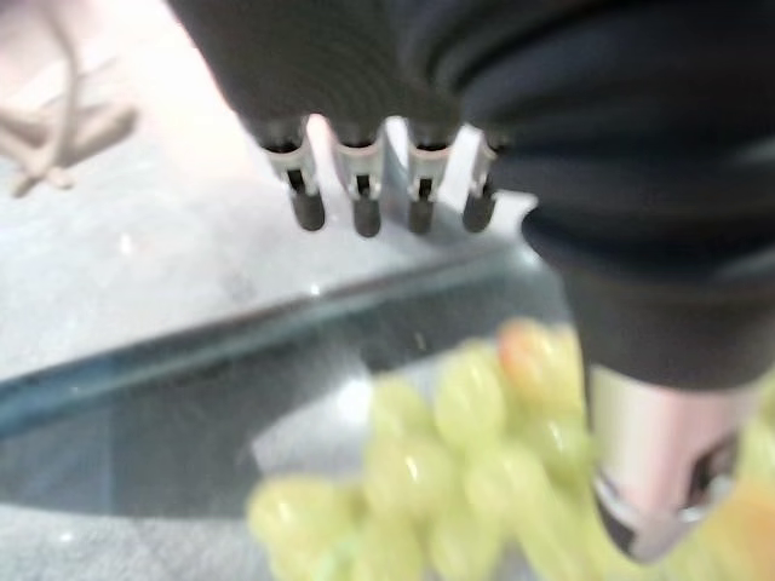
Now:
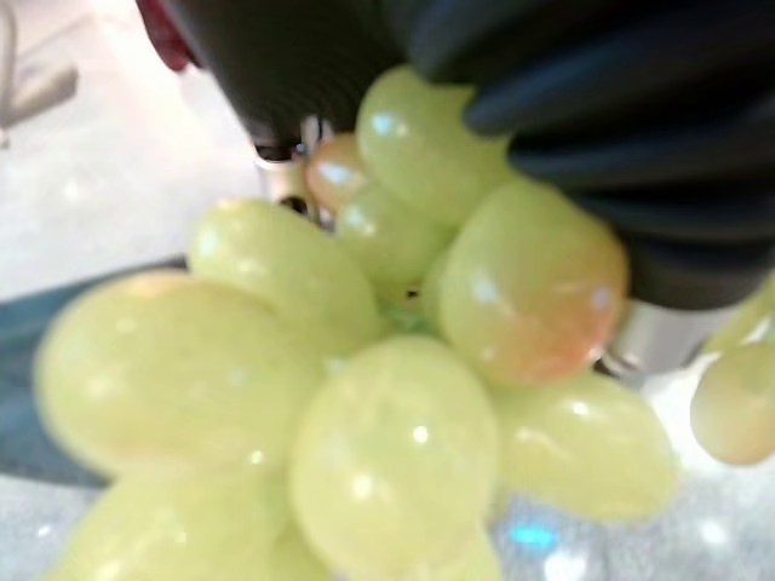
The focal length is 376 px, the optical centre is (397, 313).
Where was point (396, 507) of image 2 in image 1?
out of view
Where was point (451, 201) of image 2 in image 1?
hidden
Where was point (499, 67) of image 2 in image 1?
on the gripper
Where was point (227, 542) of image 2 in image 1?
out of view
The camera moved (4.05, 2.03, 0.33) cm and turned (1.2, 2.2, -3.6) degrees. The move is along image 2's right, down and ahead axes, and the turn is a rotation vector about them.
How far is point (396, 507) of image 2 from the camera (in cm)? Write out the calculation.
Match in image 1: out of view, so can't triangulate
Depth by eye ≈ 6.4 cm
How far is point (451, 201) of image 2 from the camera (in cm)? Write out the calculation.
Match in image 1: hidden, so can't triangulate
Depth by eye ≈ 7.2 cm
